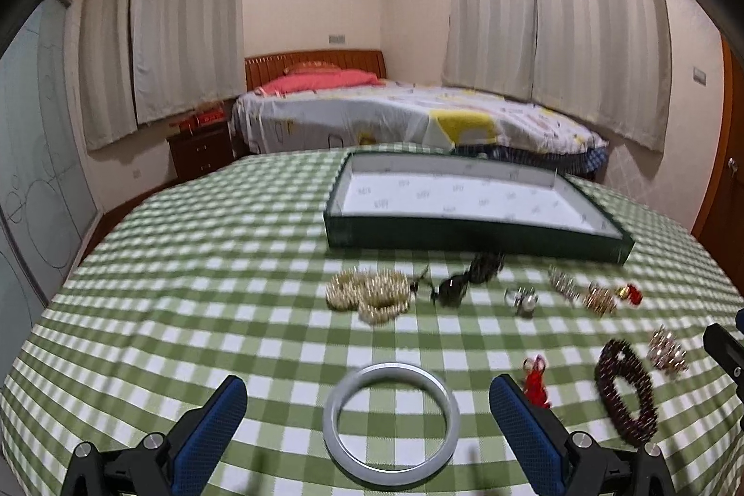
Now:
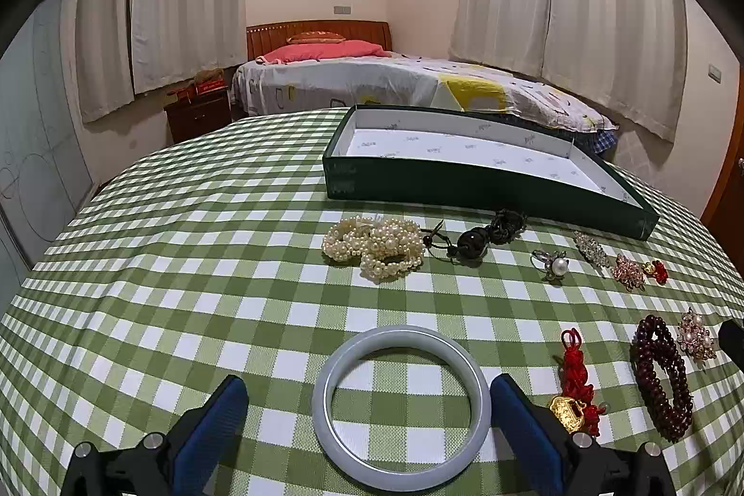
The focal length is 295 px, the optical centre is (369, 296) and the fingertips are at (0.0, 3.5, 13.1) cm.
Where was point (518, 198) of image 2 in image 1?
[497, 239]
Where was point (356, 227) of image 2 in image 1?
[353, 278]
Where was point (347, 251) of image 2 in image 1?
[347, 299]
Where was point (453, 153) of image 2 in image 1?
[441, 197]
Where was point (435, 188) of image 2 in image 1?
[422, 237]
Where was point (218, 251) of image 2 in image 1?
[237, 298]
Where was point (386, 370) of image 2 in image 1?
[379, 396]
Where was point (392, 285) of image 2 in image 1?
[384, 327]
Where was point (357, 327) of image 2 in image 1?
[356, 363]
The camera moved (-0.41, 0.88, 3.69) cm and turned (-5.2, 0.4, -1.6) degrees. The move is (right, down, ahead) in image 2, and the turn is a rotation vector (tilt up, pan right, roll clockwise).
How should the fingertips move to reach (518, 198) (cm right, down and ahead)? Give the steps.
Same point in image 1: (497, 239)
Lens distortion: too large to triangulate
Estimated depth: about 19.8 cm
Right of the camera: about 11.6 cm
Down from the camera: about -7.6 cm
From the fingertips = (right, down, depth) - fingertips = (11.6, -7.6, 19.8) - (0.0, 3.5, 13.1) = (11.6, -11.1, 6.7) cm
Between the fingers? no
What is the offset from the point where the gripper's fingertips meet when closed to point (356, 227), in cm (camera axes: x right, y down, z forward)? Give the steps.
Same point in image 1: (353, 278)
Lens distortion: too large to triangulate
Estimated depth: about 17.2 cm
Right of the camera = (x - centre x) * depth / focal length = (356 - 369) * 17.2 / 295 = -0.8 cm
Down from the camera = (y - centre y) * depth / focal length = (227 - 296) * 17.2 / 295 = -4.0 cm
From the fingertips = (right, down, depth) - fingertips = (-0.8, -4.0, 17.2) - (0.0, 3.5, 13.1) = (-0.8, -7.5, 4.1) cm
Between the fingers? no
